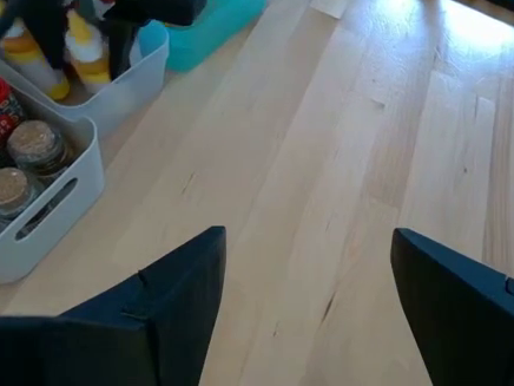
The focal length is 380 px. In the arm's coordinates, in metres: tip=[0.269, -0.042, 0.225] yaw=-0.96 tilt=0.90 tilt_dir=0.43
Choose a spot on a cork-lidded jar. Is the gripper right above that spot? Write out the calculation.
Cork-lidded jar: at (39, 150)
Spot straight below the gripper: (220, 345)
Error right in the picture ~ -0.154 m
Error up in the picture ~ 0.126 m
Picture right, in the arm's axes = (cos(yaw), sin(yaw)) = (cos(-0.96), sin(-0.96)) = (0.574, -0.819)
Picture up, in the arm's axes = (-sin(yaw), cos(yaw)) = (0.819, 0.574)
Move = error right * picture right + error up * picture up = -0.154 * (0.574, -0.819) + 0.126 * (0.819, 0.574) = (0.015, 0.198) m
Target = tip + move = (0.269, -0.042) + (0.015, 0.198) = (0.284, 0.156) m
Length of the move = sqrt(0.015**2 + 0.198**2) = 0.199 m
Lined up (within 0.02 m)? 0.199 >= 0.02, so no
